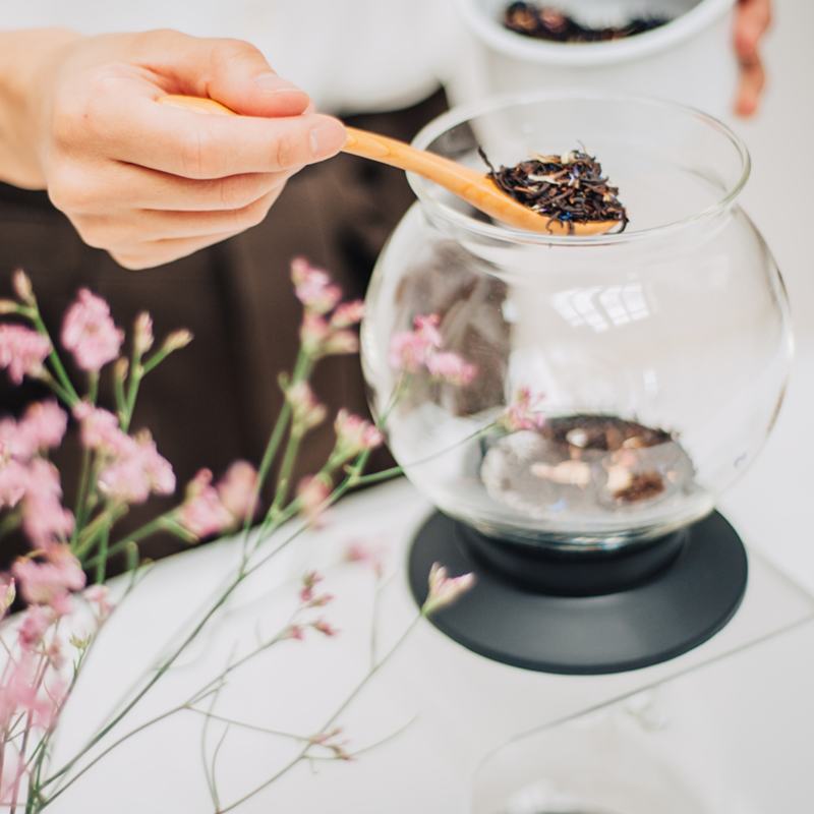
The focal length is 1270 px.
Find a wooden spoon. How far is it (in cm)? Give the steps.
Pixel: (434, 173)
Endpoints: (166, 96), (609, 230)
Size in the image = sqrt((609 - 166)**2 + (230 - 96)**2) = 463 px
Physical size ~ 13.2 cm
Depth = focal length * physical size / size in the image = 1270 * 13.2 / 463 = 36.2 cm
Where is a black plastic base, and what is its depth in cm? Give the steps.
Pixel: (583, 622)
Endpoints: (415, 597), (742, 597)
Size in the image = 742 - 415 = 327 px
Physical size ~ 9.7 cm
Depth = focal length * physical size / size in the image = 1270 * 9.7 / 327 = 37.7 cm
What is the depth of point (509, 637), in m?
0.369
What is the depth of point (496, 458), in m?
0.377
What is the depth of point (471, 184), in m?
0.361
